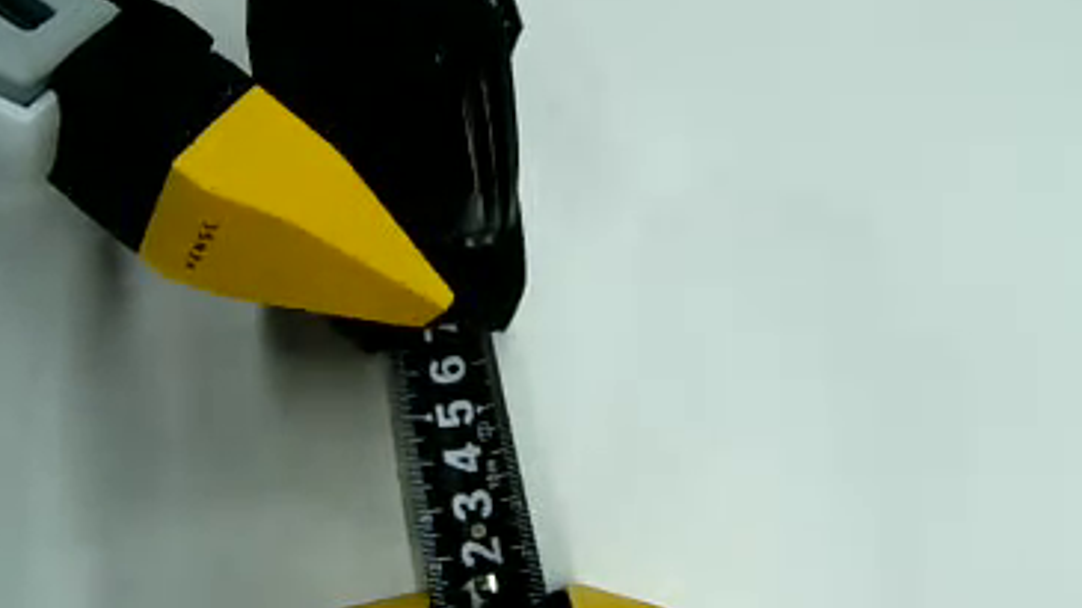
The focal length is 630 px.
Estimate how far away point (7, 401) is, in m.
0.142
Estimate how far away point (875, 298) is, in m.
0.149
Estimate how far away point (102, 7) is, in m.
0.074
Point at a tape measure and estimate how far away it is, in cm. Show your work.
Position in the image: (472, 532)
Opposite edges: (408, 502), (519, 484)
Span in the image = √((519 - 408)² + (502 - 484)²) = 112 px
True span ≈ 2.1 cm
Depth = focal length · true span / span in the image = 630 · 2.1 / 112 = 11.8 cm
